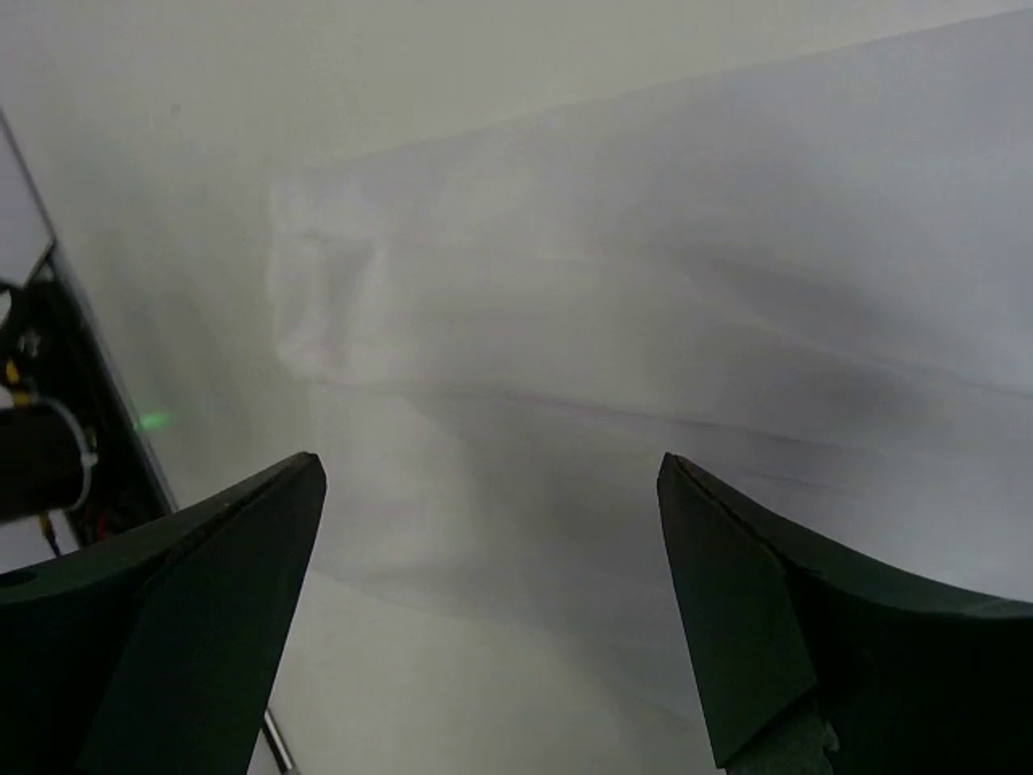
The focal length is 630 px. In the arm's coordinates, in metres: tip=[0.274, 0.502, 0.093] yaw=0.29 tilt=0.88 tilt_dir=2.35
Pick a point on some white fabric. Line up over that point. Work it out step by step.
White fabric: at (759, 273)
Spot straight below the gripper: (601, 423)
Offset right in the image ≈ 0.047 m
Offset up in the image ≈ 0.048 m
Image right, in the arm's axes = (cos(yaw), sin(yaw)) = (cos(0.29), sin(0.29)) = (0.958, 0.286)
Image up, in the arm's axes = (-sin(yaw), cos(yaw)) = (-0.286, 0.958)
Move = offset right * image right + offset up * image up = 0.047 * (0.958, 0.286) + 0.048 * (-0.286, 0.958) = (0.031, 0.059) m
Target = tip + move = (0.274, 0.502) + (0.031, 0.059) = (0.305, 0.561) m
Distance to move = sqrt(0.031^2 + 0.059^2) = 0.067 m
Lined up already (within 0.02 m)? 0.067 >= 0.02, so no
